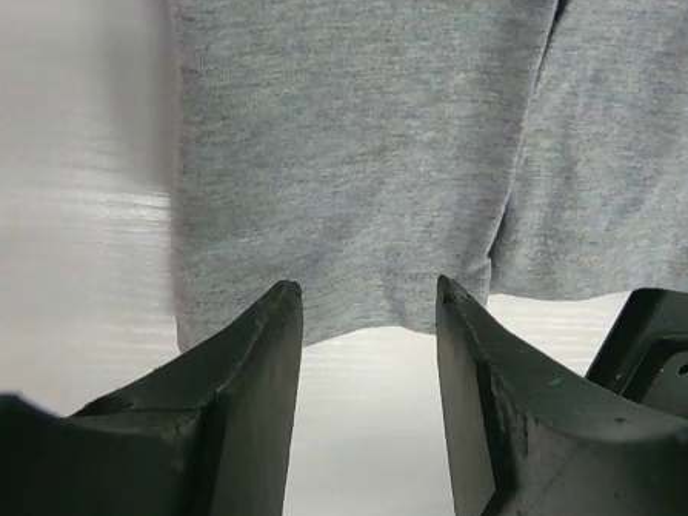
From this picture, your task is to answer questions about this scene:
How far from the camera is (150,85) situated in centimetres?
14.9

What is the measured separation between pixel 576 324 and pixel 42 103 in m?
0.208

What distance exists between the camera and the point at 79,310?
7.02 inches

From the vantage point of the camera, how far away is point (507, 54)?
6.53 inches

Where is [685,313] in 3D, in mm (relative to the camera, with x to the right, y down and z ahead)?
(150, 24, 260)

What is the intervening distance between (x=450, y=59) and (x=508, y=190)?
43 millimetres

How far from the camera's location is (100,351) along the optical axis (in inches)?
7.42

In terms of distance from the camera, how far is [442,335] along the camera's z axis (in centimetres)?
13.3

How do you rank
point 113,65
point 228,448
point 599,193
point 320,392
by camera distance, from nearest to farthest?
point 228,448 → point 113,65 → point 599,193 → point 320,392

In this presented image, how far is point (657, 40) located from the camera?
177mm

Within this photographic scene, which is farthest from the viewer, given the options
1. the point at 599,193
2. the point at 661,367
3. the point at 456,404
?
the point at 661,367

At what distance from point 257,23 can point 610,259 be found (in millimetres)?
138

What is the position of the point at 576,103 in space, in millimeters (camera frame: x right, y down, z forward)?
(72, -48, 181)

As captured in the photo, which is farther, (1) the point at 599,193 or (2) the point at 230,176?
(1) the point at 599,193

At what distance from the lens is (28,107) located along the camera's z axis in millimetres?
143

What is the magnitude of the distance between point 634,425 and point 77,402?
7.55 inches

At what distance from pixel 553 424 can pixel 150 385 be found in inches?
2.10

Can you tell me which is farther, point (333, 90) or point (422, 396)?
point (422, 396)

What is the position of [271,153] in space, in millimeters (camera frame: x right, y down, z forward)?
(-19, -28, 160)

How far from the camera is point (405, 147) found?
0.176m

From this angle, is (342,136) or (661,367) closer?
(342,136)

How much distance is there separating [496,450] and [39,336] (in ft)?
0.490

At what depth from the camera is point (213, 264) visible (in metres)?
0.168
